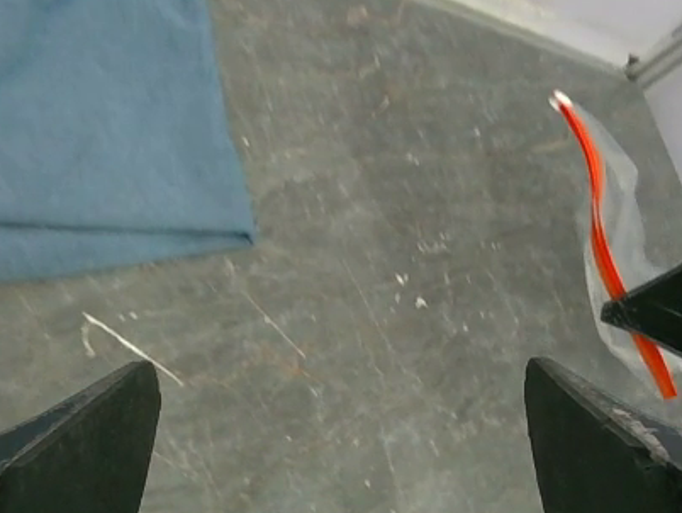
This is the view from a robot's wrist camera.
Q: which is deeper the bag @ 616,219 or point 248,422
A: the bag @ 616,219
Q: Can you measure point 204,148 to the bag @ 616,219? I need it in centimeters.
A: 48.8 cm
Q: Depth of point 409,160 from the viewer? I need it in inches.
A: 23.3 in
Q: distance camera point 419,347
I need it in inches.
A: 19.8 in
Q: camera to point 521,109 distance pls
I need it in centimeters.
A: 73.1 cm
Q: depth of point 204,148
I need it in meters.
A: 0.464 m
